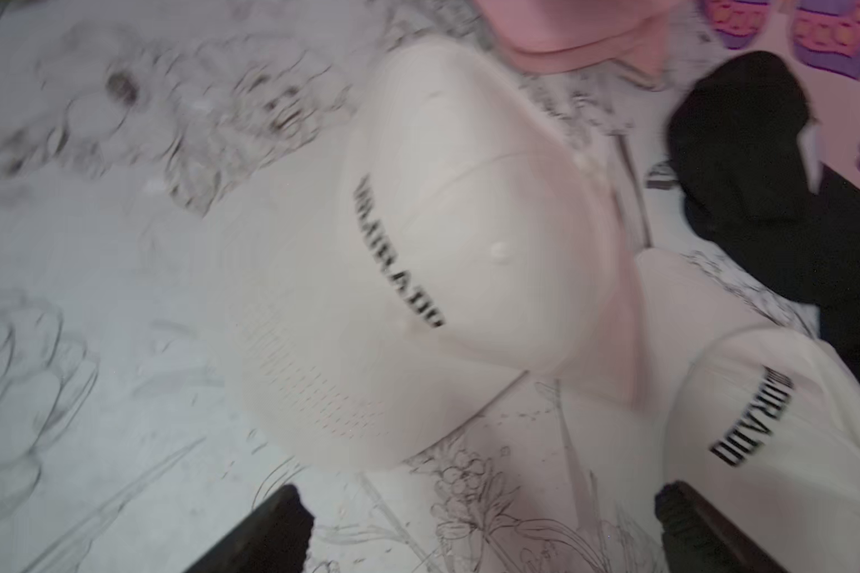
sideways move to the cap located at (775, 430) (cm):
17.1 to the right
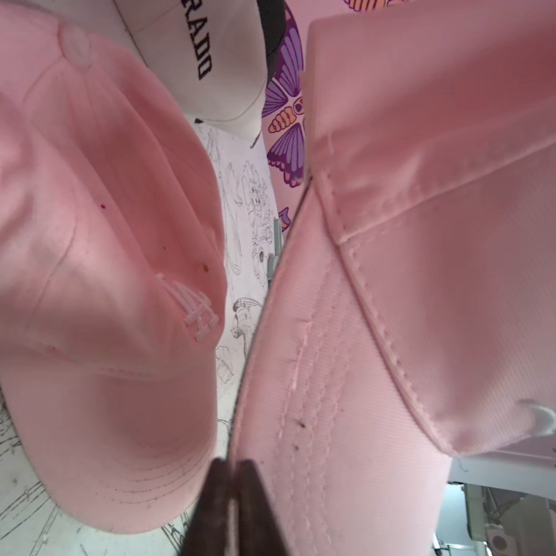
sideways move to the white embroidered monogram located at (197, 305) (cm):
2.0 to the left
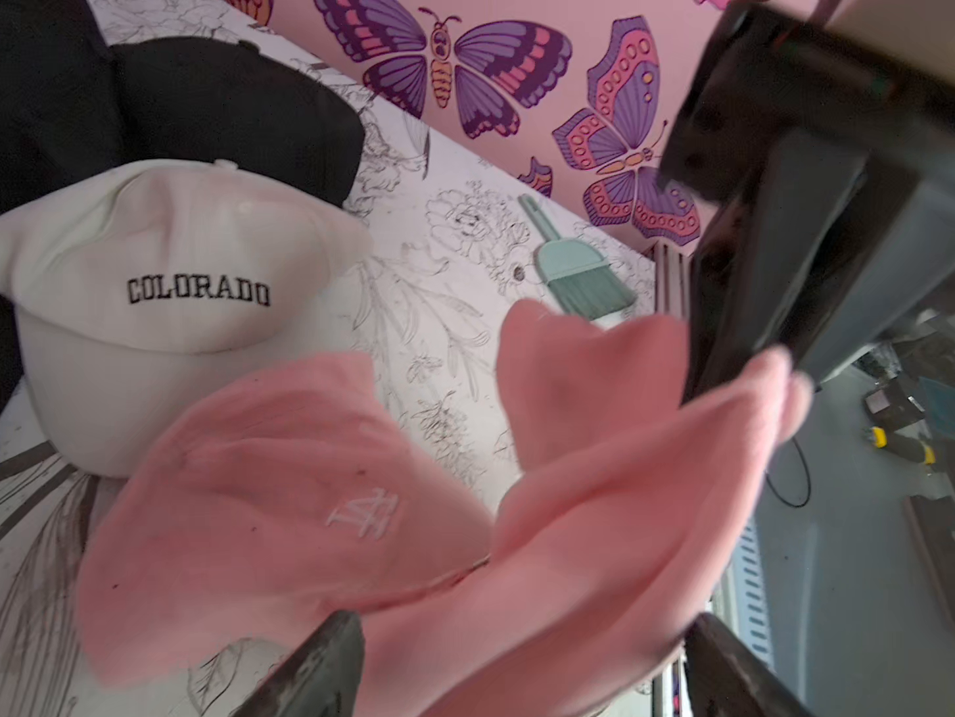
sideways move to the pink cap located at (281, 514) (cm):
14.7 to the left
